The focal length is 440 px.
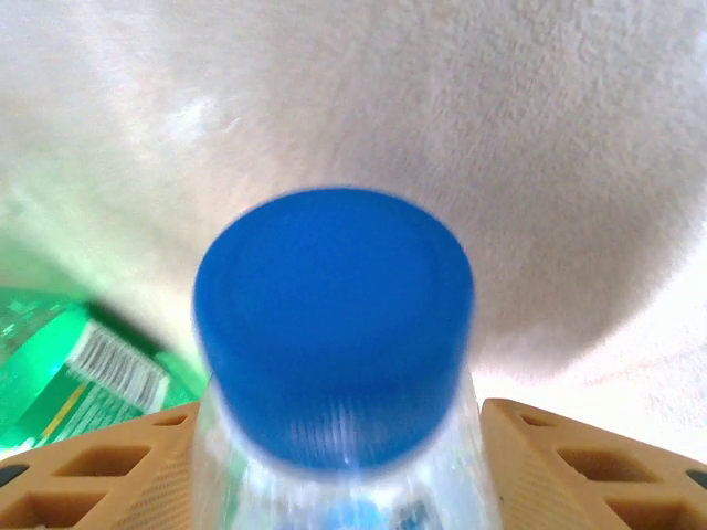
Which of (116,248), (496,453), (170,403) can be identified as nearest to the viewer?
(496,453)

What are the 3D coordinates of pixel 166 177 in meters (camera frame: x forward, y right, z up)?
(0.081, -0.034, 0.016)

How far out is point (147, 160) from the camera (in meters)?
0.079

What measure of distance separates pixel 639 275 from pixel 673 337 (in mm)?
17

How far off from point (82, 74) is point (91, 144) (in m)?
0.015

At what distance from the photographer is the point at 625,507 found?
0.058m

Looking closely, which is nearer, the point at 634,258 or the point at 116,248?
the point at 634,258

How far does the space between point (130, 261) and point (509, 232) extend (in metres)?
0.090

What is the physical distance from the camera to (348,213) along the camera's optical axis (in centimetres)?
6.8

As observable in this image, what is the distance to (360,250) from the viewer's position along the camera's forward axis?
6.7cm

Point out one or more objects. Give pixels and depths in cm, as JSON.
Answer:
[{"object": "cap", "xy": [331, 314], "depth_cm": 6.5}]

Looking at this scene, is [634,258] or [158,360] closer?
[634,258]

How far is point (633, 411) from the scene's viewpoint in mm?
93

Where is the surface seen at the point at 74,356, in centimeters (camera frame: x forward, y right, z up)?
(11.7, -7.5, -2.5)

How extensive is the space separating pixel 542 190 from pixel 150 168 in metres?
0.067

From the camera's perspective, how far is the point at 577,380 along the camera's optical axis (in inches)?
3.56

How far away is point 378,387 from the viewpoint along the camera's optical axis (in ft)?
0.215

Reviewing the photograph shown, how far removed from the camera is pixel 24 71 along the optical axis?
71mm
